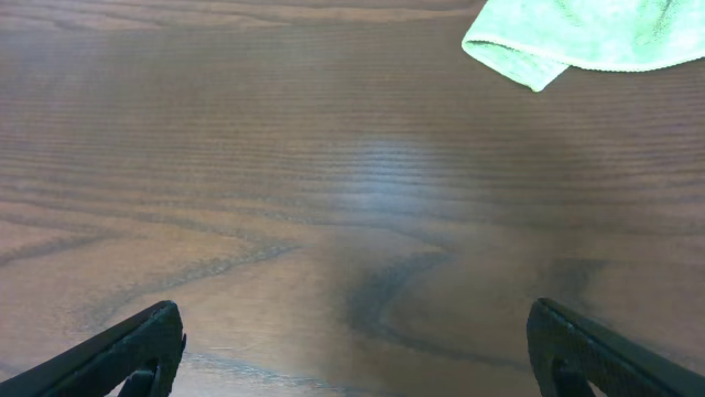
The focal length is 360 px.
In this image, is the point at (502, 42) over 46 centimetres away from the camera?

no

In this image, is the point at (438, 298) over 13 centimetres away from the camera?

yes

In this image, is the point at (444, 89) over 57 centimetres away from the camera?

no

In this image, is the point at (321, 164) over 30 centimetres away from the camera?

no

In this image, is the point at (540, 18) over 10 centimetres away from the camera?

yes

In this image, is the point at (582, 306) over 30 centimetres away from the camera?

no

